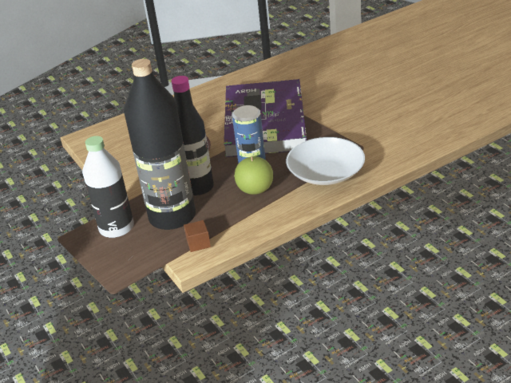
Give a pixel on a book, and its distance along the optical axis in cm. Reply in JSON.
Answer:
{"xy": [274, 111], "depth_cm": 164.9}

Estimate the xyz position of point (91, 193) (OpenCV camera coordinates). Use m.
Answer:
(-0.283, 0.003, 1.362)

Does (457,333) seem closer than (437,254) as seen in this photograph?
Yes

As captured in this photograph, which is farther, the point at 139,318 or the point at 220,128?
the point at 139,318

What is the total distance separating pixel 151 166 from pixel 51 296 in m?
1.521

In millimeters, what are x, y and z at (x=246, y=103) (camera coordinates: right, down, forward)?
(-20, -189, 1686)

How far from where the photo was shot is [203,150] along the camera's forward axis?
1440 millimetres

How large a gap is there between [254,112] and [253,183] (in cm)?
13.2

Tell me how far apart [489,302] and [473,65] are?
973 mm

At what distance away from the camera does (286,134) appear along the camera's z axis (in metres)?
1.573

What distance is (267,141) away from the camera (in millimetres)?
1560

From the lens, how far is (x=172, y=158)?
1.331m

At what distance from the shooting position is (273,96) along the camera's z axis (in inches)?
66.90

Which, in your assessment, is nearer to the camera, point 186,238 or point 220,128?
point 186,238

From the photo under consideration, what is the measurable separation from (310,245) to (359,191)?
4.410 ft

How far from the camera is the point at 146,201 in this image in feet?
4.581

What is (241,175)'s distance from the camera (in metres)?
1.437

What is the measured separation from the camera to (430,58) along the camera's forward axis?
6.008 feet
